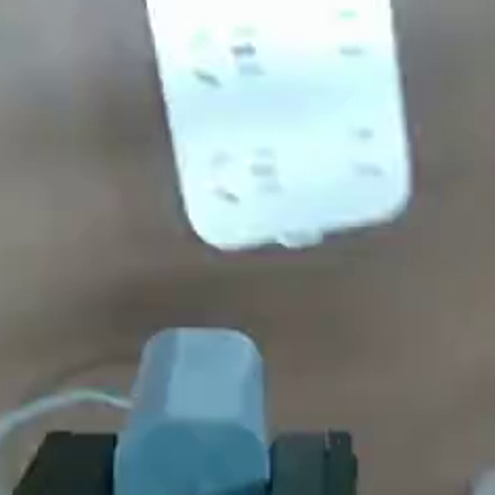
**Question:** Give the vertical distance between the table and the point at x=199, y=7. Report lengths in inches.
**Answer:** 0.9 inches

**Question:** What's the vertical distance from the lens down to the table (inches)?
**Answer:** 11.9 inches

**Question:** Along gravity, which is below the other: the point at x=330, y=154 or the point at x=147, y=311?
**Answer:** The point at x=147, y=311

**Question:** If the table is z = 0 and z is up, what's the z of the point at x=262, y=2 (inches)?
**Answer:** 0.9 inches

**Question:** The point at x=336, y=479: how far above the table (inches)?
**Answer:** 7.5 inches

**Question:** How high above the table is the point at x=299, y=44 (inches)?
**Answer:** 0.9 inches

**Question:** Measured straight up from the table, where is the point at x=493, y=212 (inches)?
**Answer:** 0.0 inches

